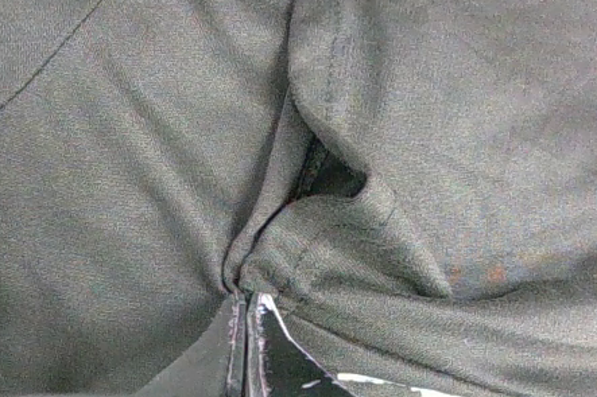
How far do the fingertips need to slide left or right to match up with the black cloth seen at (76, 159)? left by 0.045 meters
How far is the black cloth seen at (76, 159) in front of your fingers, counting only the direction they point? 0.022 meters
